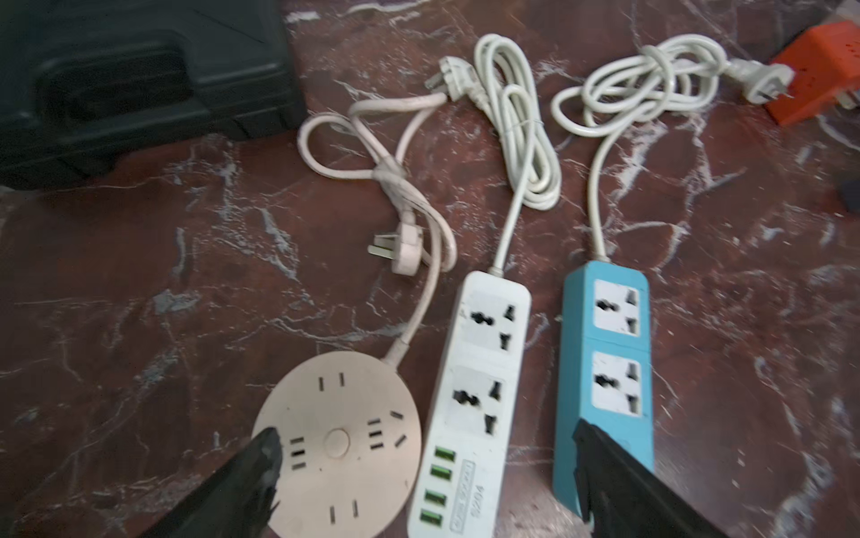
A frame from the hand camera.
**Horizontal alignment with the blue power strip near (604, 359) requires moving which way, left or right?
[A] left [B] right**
[B]

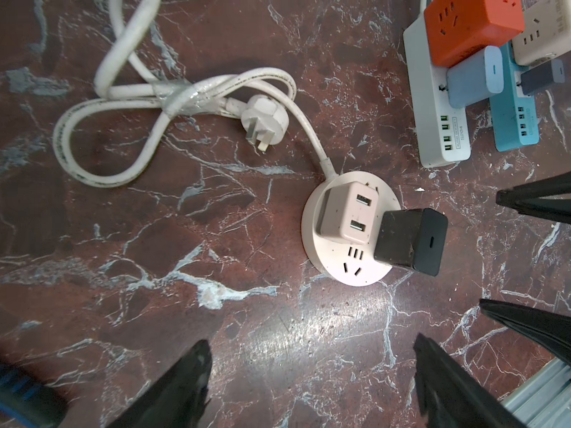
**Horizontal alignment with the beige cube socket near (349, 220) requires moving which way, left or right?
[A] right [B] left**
[A]

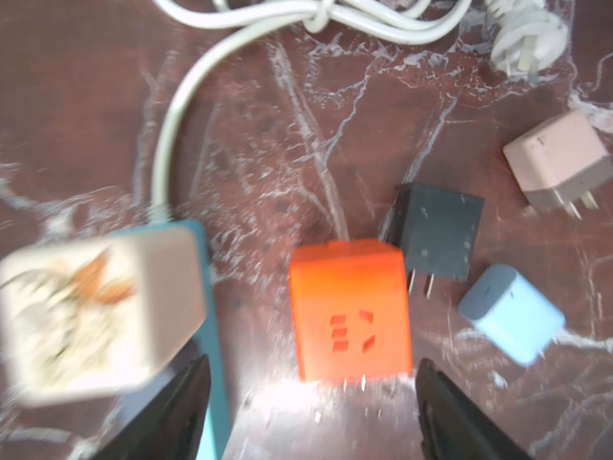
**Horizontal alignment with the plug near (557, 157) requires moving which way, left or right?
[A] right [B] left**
[A]

